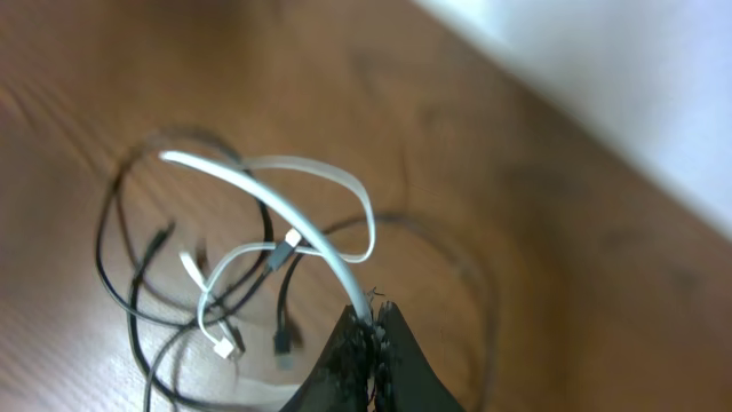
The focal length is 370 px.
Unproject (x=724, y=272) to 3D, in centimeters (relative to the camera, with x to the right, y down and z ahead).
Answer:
(40.7, 7.7, 41.3)

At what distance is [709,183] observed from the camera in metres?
0.377

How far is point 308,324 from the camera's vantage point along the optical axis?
0.350m

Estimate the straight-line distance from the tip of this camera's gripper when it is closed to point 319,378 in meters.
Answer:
0.033

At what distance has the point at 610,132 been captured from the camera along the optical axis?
402 mm

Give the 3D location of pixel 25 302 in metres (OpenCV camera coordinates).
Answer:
(-0.295, 0.087, 0.323)

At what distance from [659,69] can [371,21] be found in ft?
0.876

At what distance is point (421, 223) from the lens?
375mm

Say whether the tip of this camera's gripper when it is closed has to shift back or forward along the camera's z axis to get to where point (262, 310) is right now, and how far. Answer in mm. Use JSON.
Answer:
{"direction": "forward", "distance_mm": 252}

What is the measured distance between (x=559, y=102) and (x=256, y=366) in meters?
0.416

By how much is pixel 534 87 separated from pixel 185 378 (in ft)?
1.503

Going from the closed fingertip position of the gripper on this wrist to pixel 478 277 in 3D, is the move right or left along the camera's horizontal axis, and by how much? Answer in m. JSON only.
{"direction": "right", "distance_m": 0.118}

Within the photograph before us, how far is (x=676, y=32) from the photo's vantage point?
0.278 m

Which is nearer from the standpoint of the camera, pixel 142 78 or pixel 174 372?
pixel 174 372

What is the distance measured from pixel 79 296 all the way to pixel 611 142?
0.558 m

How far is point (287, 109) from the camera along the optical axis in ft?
1.215

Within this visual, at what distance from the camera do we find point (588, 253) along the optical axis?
39.5 cm

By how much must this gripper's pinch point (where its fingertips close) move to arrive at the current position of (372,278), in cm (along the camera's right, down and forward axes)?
(1.0, 3.8, 26.8)

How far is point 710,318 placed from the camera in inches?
15.93

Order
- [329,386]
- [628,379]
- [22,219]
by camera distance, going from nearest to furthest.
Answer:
[329,386] → [22,219] → [628,379]

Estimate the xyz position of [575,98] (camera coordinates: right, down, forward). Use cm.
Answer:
(22.8, -11.2, 39.2)

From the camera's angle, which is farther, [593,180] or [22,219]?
[593,180]

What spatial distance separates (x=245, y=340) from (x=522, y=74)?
1.301 ft

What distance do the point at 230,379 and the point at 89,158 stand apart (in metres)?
0.242

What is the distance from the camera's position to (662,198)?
0.414m

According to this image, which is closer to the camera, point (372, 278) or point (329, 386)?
point (329, 386)

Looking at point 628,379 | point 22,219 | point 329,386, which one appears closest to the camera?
point 329,386
